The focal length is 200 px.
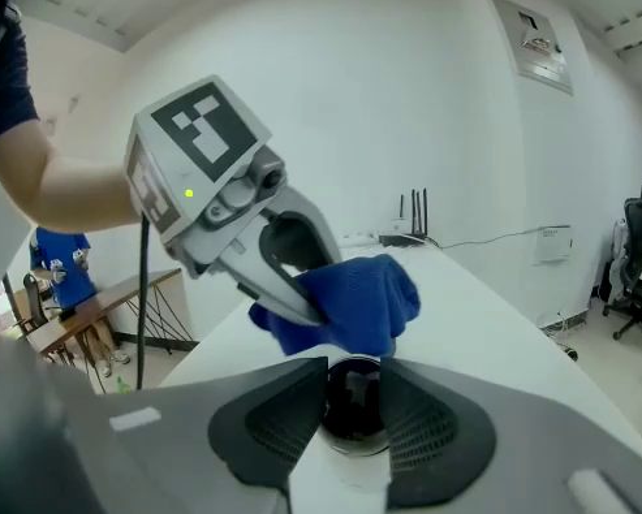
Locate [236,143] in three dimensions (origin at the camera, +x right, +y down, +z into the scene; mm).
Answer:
(-57, -73, 118)

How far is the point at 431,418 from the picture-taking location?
55 millimetres

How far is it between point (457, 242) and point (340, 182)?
2.176 feet

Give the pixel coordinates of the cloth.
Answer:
(348, 299)

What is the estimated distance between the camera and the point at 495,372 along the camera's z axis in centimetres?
16.0

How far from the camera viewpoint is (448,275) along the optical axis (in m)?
0.438

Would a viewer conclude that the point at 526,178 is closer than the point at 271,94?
Yes

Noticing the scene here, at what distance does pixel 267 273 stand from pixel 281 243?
6.4 centimetres

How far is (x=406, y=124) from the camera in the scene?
2.658 ft

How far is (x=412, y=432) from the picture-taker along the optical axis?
6.6 centimetres

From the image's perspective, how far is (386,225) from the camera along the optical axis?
2.549ft

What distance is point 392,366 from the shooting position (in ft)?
0.300

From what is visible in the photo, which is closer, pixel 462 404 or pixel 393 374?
pixel 462 404

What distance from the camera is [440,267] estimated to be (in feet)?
1.621

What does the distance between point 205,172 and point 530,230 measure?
121.4cm

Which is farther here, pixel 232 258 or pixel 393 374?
pixel 232 258

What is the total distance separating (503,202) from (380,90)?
82.6cm

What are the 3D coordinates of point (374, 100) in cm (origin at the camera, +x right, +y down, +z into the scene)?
(23.3, -77.7, 80.7)
